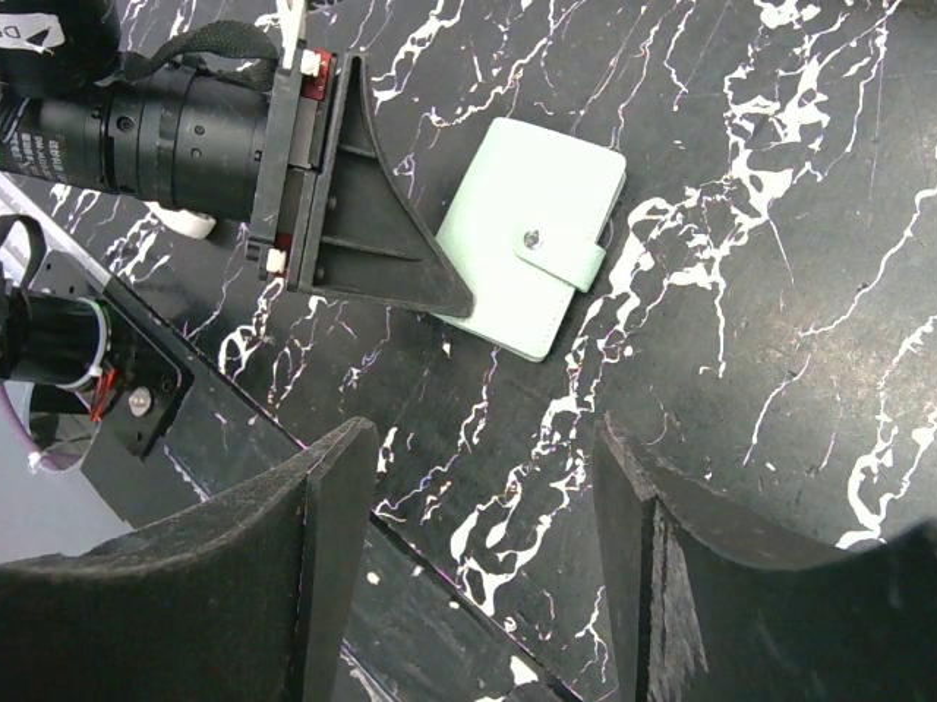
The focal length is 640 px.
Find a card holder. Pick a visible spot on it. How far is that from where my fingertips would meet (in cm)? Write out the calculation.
Where the fingertips would meet: at (479, 432), depth ≈ 14.9 cm
Card holder: at (545, 179), depth ≈ 30.8 cm
Forward = object depth − fingertip depth = 30.8 − 14.9 = 15.9 cm
Right of the fingertips ≈ 2.3 cm
Down from the fingertips ≈ -10.4 cm
Straight-line distance = √(forward² + right² + down²) = √(15.9² + 2.3² + (-10.4)²) = 19.1 cm
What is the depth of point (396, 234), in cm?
28.3
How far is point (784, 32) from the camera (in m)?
0.289
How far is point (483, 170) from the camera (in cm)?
32.4
